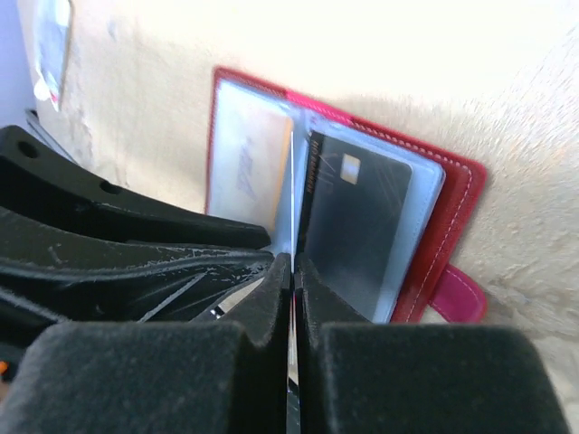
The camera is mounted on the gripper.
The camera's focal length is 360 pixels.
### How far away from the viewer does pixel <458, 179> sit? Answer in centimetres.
13

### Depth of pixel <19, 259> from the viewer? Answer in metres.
0.11

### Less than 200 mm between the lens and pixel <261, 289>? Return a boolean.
true

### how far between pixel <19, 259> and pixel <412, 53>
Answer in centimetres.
15

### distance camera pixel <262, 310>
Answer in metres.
0.09

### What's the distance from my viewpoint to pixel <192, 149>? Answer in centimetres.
26

